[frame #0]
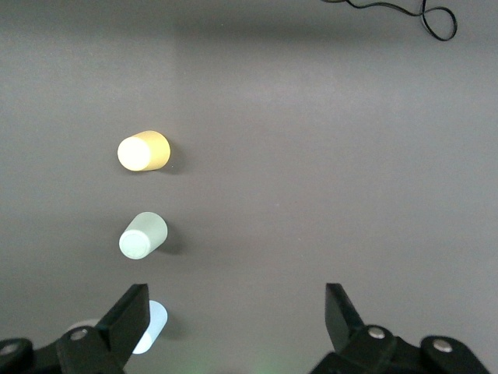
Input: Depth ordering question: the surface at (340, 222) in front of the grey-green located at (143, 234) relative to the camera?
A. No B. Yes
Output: A
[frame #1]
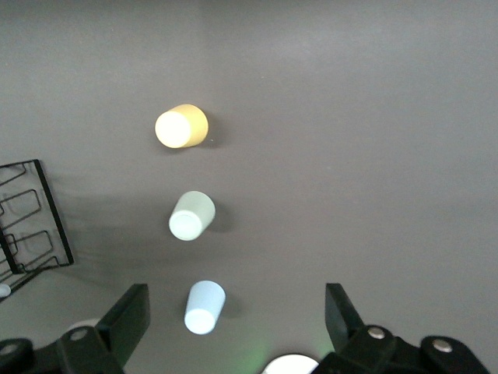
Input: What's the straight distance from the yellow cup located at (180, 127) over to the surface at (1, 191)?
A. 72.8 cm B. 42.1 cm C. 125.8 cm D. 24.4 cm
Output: B
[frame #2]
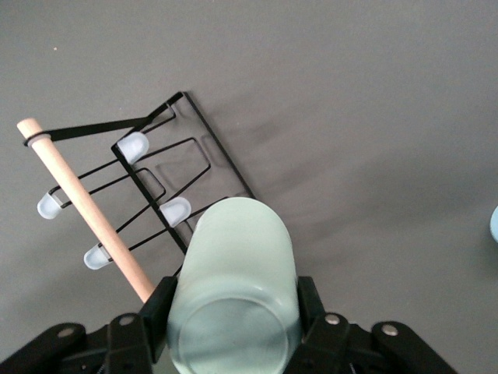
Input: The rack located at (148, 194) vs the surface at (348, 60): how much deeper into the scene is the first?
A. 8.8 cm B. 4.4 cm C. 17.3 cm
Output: A
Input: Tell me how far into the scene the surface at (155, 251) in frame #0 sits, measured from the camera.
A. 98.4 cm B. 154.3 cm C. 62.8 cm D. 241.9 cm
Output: C
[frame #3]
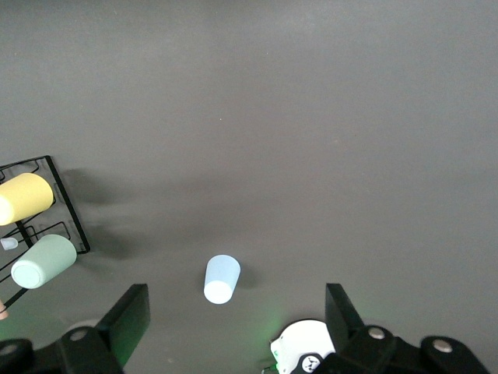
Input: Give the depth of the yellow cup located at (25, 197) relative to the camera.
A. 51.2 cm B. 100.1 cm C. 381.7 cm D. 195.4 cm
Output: A
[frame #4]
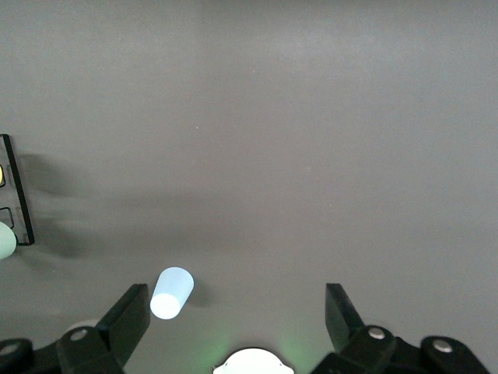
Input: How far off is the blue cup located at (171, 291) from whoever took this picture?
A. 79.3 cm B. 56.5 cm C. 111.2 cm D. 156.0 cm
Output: B
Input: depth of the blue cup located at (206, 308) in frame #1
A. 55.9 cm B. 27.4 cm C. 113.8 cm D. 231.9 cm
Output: A
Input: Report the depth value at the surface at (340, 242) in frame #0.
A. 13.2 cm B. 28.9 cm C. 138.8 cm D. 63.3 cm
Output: D
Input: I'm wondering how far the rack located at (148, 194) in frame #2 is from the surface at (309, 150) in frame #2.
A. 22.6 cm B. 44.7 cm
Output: A
